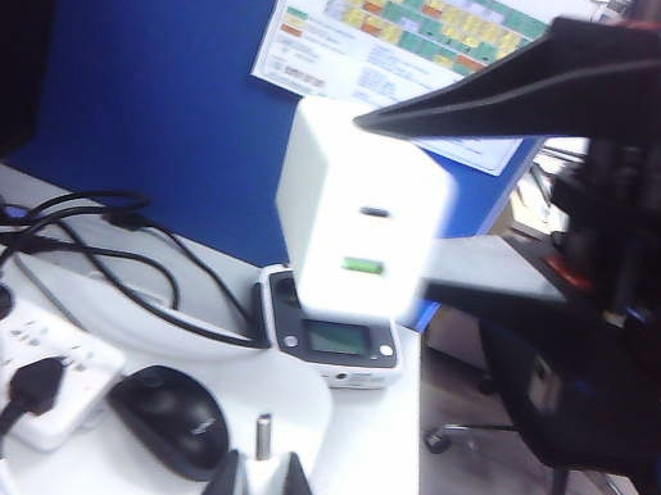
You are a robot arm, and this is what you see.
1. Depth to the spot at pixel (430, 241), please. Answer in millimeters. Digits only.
146
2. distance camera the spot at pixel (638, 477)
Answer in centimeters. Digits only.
125.5
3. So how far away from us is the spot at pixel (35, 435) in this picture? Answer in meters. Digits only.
0.410
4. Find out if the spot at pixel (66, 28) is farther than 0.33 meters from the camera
yes
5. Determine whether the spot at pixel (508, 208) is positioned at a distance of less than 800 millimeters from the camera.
no
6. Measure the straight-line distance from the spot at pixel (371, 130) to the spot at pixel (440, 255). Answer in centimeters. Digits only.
5.4
